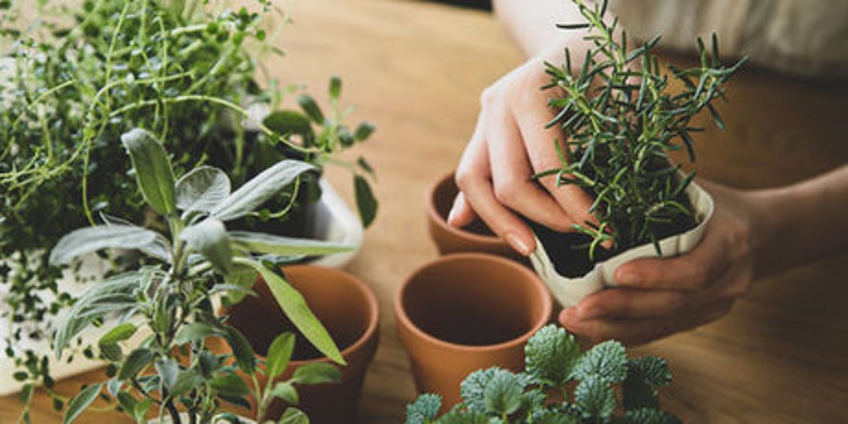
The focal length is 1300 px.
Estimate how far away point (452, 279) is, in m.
0.775
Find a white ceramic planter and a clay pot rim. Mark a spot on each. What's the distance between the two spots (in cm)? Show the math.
White ceramic planter: pixel (609, 266), depth ~ 71.0 cm
Clay pot rim: pixel (480, 259), depth ~ 77.3 cm
Gap in the image plane ~ 6.8 cm
Depth gap = 77.3 - 71.0 = 6.3 cm
Distance = sqrt(gap in the image plane**2 + depth gap**2) = sqrt(6.8**2 + 6.3**2) = 9.3 cm
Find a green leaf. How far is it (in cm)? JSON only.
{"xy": [282, 244], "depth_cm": 56.8}
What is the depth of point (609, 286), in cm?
73.1
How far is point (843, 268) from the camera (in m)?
0.876
